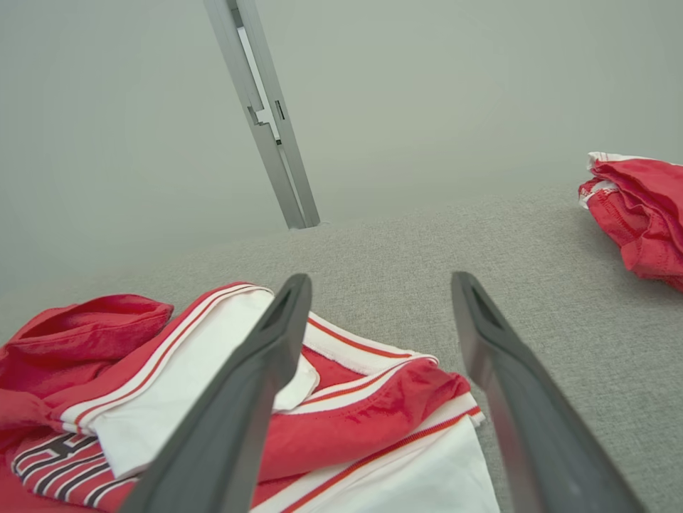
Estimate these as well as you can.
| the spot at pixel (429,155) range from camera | 695 mm |
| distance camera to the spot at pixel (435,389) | 183 mm |
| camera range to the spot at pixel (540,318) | 235 mm |
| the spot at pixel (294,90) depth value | 658 mm |
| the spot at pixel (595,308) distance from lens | 231 mm |
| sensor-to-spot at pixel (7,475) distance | 224 mm |
